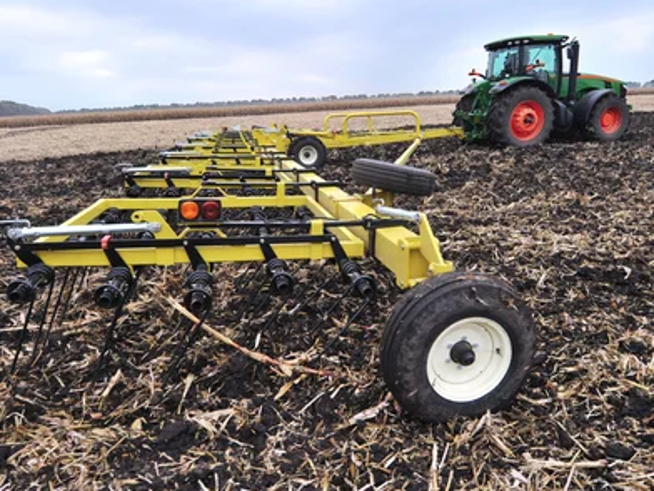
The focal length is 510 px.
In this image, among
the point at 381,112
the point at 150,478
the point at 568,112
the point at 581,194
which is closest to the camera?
the point at 150,478

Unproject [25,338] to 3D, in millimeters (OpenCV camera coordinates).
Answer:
(-2010, 629, 3681)

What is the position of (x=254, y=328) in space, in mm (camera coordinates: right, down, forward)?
(-492, 577, 3630)

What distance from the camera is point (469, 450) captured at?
7.77 feet

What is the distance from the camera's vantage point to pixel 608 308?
3.57 meters

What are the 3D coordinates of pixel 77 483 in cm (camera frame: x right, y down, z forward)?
(-108, 105, 235)

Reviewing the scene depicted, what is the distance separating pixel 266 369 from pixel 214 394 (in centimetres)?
34

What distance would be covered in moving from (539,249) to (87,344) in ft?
12.7

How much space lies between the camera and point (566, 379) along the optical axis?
2819mm

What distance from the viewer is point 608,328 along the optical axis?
3283mm

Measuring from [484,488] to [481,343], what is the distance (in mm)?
700

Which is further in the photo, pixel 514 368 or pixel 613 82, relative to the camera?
pixel 613 82

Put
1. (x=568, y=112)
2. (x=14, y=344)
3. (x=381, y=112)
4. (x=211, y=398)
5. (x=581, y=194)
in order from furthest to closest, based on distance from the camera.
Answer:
(x=568, y=112), (x=381, y=112), (x=581, y=194), (x=14, y=344), (x=211, y=398)

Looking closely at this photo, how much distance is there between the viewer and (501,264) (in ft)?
14.7

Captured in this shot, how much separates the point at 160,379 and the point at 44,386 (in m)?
0.65

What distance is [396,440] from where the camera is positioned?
2.48 metres

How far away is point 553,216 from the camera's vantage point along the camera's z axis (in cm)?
590

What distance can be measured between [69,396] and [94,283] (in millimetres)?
1691

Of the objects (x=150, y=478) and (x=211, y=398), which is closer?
(x=150, y=478)

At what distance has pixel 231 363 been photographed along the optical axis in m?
3.19

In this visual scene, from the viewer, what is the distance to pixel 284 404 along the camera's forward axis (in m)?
2.81

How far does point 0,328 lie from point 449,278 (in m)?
3.21
